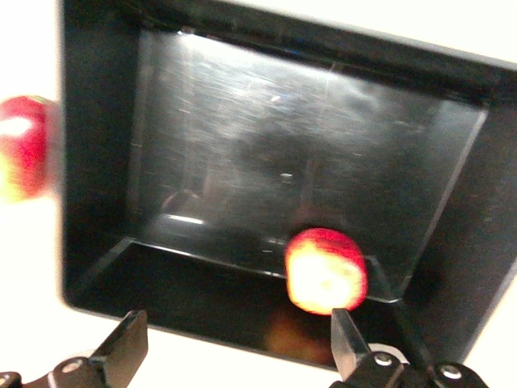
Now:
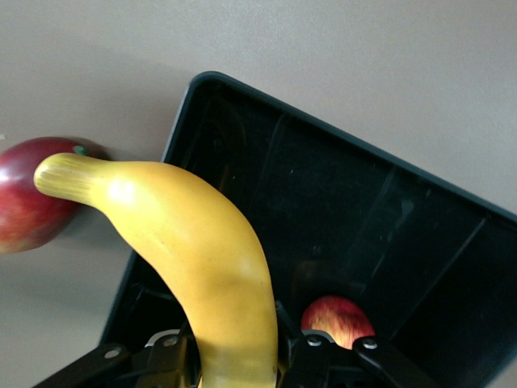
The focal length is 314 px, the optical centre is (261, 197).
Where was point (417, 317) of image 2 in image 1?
[428, 248]
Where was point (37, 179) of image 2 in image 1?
out of view
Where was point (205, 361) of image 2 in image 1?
moved
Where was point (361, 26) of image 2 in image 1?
out of view
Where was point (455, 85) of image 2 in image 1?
out of view
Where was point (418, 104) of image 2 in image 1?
out of view
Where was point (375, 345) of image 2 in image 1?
on the gripper
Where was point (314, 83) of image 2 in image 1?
out of view
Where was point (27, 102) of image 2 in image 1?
out of view
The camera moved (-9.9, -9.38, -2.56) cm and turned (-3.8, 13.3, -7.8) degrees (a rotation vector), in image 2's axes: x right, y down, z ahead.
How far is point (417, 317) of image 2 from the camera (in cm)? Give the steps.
In image 1: (428, 248)
Lens distortion: small
With the camera's turn undone = (428, 248) rotated by (3.8, -13.3, 7.8) degrees = (336, 239)
Parallax in x = 336 - 417 = -81 px
Pixels from centre = 336 - 261 = 75 px
Depth = (focal length * move right - pixels from centre * move ahead) / parallax = (314 * (-9.9) - 75 * (-2.56)) / (-81) = (-3108.6 - (-192)) / (-81) = -2916.6 / (-81) = 36.0 cm
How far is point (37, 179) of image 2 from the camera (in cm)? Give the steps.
In image 1: out of view, so can't triangulate
Depth: about 12.3 cm
